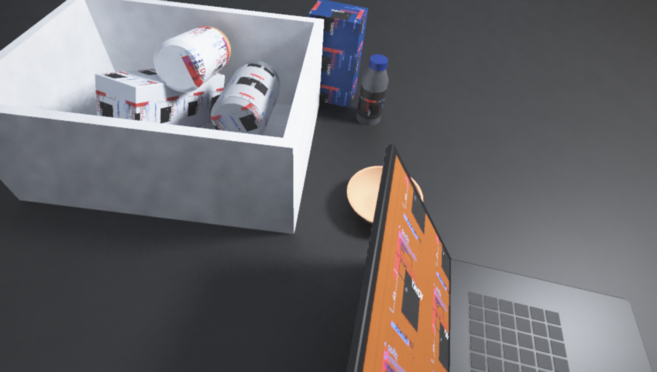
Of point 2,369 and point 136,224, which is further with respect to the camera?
point 136,224

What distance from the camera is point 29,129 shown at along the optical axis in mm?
416

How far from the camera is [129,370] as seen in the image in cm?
40.0

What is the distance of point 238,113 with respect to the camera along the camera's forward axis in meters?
0.48

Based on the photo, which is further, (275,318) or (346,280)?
(346,280)

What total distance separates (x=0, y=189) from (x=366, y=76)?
1.922ft

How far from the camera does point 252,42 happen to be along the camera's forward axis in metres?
0.62

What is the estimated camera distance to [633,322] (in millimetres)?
462

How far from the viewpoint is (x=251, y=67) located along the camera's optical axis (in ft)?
1.75

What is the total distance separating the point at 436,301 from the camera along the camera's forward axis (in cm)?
40.9

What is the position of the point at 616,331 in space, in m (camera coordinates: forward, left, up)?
(0.453, -0.354, -0.179)

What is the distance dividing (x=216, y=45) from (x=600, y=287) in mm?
639

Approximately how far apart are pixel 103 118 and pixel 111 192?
0.13 metres

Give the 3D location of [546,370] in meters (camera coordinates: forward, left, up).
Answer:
(0.418, -0.248, -0.209)

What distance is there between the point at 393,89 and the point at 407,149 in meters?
0.18

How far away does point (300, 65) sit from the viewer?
2.110 feet

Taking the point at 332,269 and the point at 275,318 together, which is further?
the point at 332,269

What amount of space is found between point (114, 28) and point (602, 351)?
0.85 metres

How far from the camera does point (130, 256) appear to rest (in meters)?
0.49

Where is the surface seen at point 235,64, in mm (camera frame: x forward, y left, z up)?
(655, 166, 216)

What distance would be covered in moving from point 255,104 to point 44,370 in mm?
377
